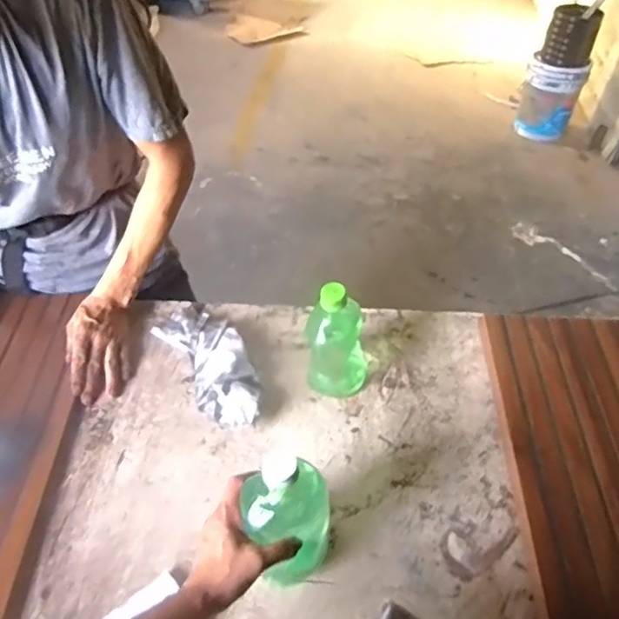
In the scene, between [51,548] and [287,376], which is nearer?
[51,548]

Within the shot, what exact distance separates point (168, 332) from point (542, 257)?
1.92m

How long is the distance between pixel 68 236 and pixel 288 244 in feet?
5.56

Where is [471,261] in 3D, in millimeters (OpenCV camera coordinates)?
(668, -199, 2300)

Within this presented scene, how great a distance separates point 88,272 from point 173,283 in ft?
0.55

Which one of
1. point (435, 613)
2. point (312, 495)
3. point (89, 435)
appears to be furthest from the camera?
point (89, 435)

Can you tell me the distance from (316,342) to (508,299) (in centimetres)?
160.9

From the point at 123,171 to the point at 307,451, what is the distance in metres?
0.52

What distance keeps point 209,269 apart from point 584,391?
1.60 m

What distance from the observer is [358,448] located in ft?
2.41

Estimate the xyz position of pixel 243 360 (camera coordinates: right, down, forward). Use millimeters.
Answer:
(-92, 72, 785)

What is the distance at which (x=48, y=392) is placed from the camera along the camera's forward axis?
782 millimetres

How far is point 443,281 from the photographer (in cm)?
217.1

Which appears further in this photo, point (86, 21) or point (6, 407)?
point (6, 407)

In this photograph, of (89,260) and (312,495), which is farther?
(89,260)

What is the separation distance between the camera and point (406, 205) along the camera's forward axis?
2539 mm

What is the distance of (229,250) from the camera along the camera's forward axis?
84.60 inches

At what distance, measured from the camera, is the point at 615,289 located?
216.4 cm

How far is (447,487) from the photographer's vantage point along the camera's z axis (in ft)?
2.29

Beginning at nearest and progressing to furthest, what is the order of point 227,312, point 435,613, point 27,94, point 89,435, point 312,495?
1. point 312,495
2. point 435,613
3. point 27,94
4. point 89,435
5. point 227,312

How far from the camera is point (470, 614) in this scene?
59.6cm

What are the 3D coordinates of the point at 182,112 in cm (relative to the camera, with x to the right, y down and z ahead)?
(-17.8, -27.6, 78.2)

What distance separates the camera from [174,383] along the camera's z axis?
0.81 m
